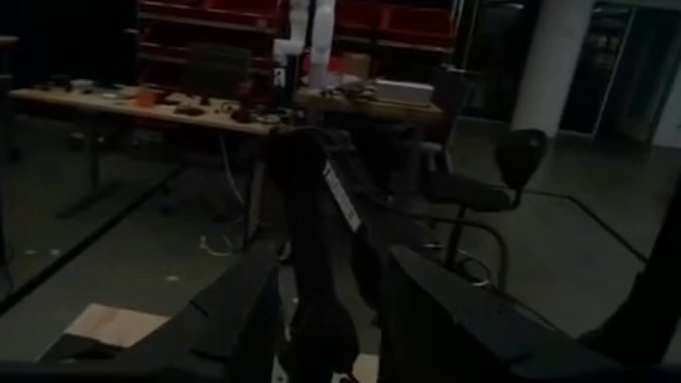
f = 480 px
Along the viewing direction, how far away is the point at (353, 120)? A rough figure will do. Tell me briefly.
Seen from the camera, the point at (353, 120) lies at a depth of 266 centimetres.

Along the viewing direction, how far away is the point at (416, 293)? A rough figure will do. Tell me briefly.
Seen from the camera, the point at (416, 293) lies at a depth of 9 centimetres.

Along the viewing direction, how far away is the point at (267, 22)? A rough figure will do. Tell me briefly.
Seen from the camera, the point at (267, 22) lies at a depth of 366 centimetres.

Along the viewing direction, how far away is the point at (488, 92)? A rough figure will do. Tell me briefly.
Seen from the camera, the point at (488, 92) lies at a depth of 539 centimetres.

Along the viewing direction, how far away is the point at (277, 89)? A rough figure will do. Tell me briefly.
Seen from the camera, the point at (277, 89) lies at a depth of 258 centimetres.

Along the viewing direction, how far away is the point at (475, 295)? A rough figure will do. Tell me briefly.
Seen from the camera, the point at (475, 295) lies at a depth of 8 centimetres.

